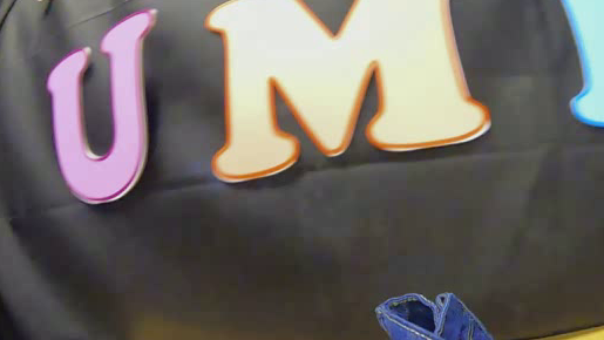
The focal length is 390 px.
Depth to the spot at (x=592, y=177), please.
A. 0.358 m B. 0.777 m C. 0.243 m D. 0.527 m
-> A.
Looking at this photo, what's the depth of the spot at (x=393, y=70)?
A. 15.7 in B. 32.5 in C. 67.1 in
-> A.
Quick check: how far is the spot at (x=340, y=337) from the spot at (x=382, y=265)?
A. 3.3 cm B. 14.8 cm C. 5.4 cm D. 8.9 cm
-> B.
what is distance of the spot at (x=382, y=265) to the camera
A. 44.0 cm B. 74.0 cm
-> A.
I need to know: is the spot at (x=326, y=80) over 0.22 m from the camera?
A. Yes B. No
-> A.
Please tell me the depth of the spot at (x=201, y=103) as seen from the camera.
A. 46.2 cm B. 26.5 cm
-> A.
